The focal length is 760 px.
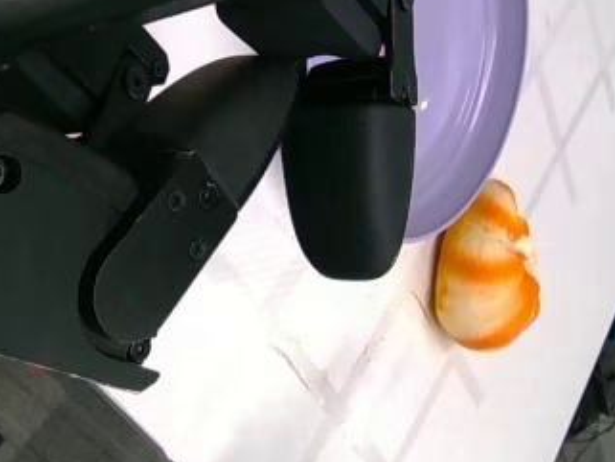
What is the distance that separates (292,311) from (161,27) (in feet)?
0.522

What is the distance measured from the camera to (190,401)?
34.0 centimetres

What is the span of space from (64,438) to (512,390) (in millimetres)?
763

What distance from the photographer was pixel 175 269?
11.3cm

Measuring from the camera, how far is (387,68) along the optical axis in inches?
5.69

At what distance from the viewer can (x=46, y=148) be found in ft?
0.305

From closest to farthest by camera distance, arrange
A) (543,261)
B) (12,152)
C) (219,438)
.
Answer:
(12,152) < (219,438) < (543,261)

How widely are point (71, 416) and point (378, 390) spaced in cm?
80.8

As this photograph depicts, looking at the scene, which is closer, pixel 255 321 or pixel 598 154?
pixel 255 321

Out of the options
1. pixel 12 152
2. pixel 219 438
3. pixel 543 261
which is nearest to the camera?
pixel 12 152

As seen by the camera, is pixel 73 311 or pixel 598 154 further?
pixel 598 154

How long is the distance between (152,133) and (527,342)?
55.3cm

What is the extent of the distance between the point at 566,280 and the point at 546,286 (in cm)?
4.2

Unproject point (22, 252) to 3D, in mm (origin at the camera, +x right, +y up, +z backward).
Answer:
(-34, -2, -91)

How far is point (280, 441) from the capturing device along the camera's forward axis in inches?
15.52

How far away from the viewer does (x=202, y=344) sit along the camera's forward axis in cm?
33.6

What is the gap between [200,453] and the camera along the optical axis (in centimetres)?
35.0

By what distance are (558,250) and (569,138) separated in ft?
0.307

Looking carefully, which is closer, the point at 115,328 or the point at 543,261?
the point at 115,328

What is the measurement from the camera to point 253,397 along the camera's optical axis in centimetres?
37.1

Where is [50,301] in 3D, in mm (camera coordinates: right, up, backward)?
(-32, -9, -96)

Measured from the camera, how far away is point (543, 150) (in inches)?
22.54

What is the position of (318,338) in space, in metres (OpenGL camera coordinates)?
(0.006, -0.055, -0.401)
